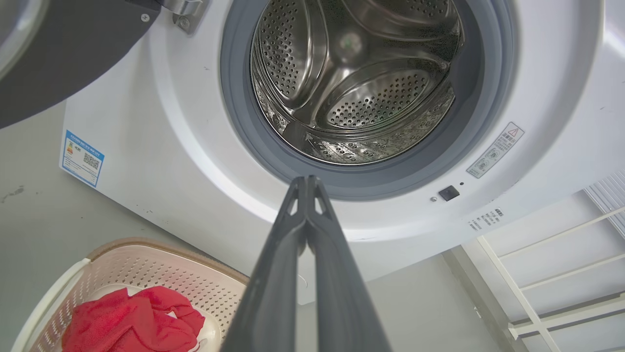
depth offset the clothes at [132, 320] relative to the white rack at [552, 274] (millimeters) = -1440
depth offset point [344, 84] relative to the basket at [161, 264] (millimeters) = 268
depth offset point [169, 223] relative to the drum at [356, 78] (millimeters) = -164
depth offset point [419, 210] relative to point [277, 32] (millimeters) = -236
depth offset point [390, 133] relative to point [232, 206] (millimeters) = 275
